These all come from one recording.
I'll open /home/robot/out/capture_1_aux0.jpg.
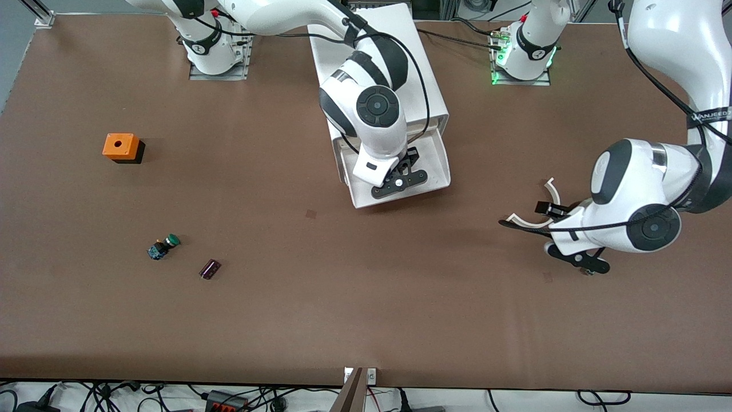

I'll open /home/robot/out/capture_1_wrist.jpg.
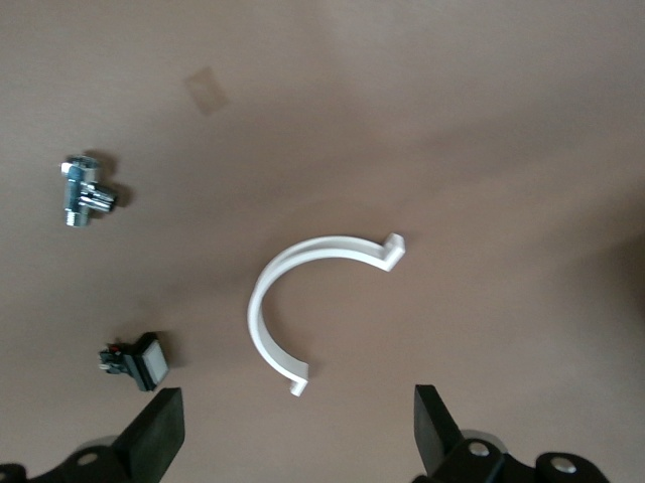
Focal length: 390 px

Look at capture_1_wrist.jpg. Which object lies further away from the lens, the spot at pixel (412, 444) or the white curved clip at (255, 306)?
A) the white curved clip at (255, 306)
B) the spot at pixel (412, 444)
B
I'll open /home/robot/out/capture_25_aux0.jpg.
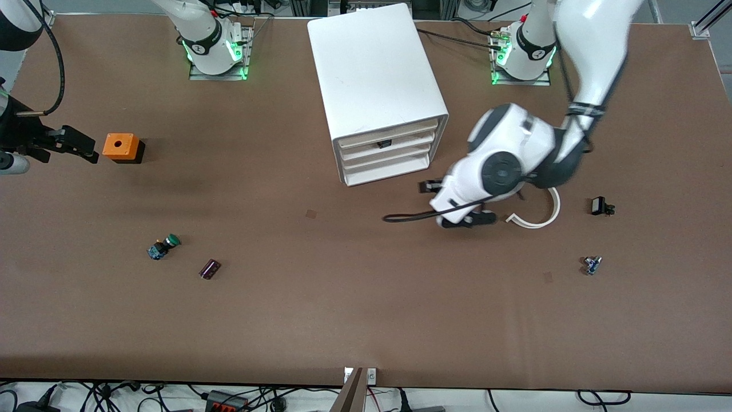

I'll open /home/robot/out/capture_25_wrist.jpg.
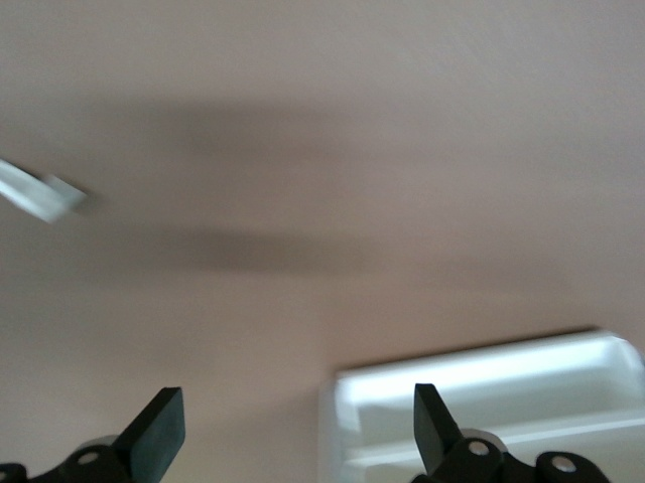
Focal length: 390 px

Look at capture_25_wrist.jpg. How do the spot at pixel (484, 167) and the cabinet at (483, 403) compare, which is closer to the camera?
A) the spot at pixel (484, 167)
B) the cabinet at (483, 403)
A
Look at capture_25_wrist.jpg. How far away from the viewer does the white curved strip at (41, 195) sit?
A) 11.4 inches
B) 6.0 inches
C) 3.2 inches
A
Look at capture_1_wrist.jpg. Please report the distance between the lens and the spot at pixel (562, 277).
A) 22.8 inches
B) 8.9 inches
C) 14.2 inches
C
